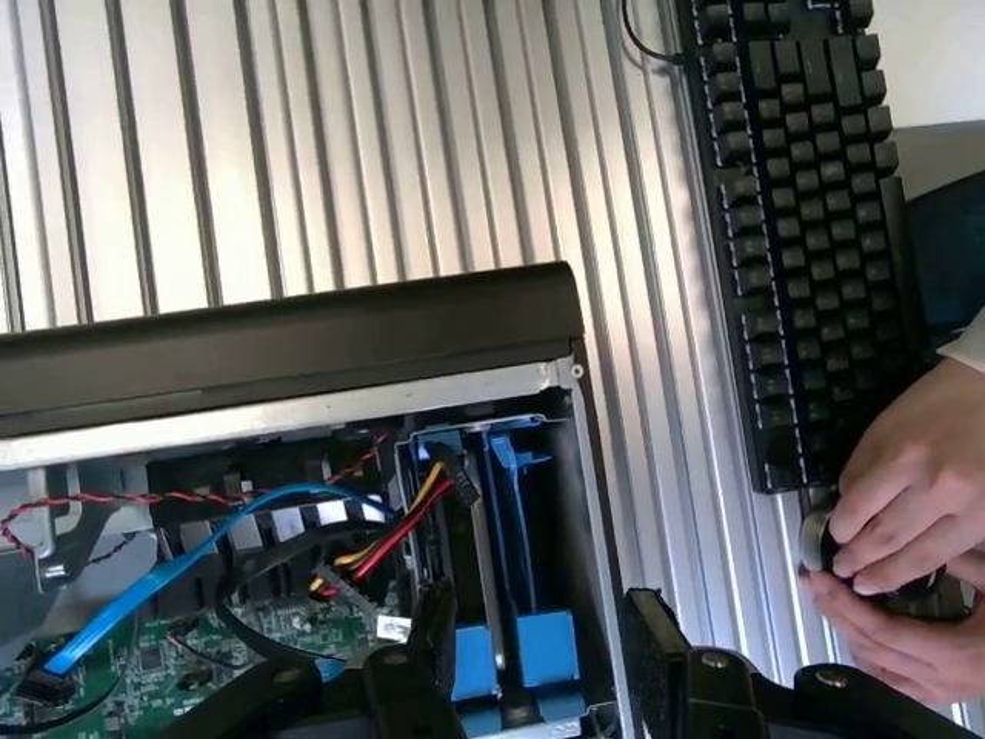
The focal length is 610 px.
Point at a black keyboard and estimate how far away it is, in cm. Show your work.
Location: (785, 77)
Edge pixels: (716, 248), (904, 218)
Span in pixels = √((904 - 716)² + (248 - 218)²) = 190 px
Real span ≈ 12.0 cm
Depth = focal length · real span / span in pixels = 610 · 12.0 / 190 = 38.5 cm
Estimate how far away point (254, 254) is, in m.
0.384
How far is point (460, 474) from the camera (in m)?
0.209
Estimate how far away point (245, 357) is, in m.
0.212
